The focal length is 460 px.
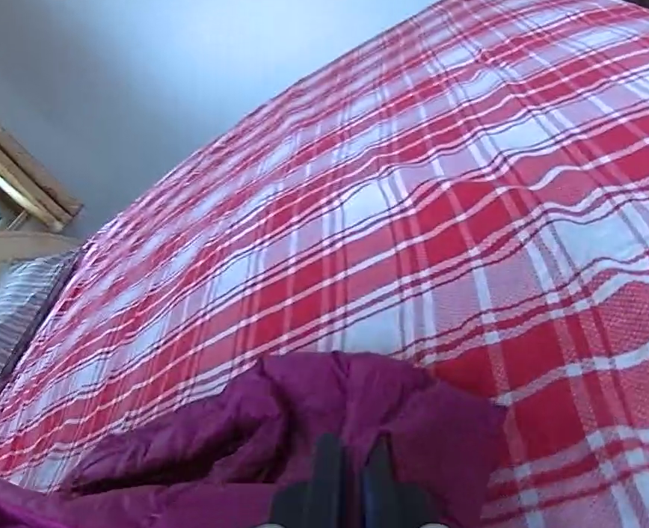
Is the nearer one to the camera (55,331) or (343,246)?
(343,246)

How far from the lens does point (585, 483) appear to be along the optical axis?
0.487ft

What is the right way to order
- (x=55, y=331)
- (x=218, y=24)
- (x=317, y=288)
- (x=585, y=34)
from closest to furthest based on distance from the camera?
(x=317, y=288) → (x=585, y=34) → (x=55, y=331) → (x=218, y=24)

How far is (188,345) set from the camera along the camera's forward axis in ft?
1.518

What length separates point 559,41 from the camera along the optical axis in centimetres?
47.5

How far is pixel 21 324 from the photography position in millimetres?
1177

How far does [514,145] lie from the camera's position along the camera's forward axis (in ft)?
1.185

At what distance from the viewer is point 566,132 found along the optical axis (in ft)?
1.079

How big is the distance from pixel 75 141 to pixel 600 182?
2617 mm

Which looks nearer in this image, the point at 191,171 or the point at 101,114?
the point at 191,171

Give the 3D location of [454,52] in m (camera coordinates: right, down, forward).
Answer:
(0.196, -0.336, 0.642)

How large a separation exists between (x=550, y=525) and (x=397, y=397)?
8.7cm

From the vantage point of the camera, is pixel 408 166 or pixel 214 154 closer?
pixel 408 166

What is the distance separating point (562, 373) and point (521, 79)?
0.383 meters

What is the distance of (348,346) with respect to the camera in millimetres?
311

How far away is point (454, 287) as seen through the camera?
0.289 meters

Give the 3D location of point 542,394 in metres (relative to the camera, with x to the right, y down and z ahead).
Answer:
(0.103, 0.059, 0.191)

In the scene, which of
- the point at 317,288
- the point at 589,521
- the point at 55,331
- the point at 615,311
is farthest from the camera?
the point at 55,331

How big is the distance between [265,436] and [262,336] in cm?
18.1

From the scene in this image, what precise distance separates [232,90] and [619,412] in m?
2.263

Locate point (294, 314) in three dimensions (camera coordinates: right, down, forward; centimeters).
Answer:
(-2.5, 4.2, 38.4)

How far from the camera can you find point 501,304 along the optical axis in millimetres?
252

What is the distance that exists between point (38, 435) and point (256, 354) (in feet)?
1.662
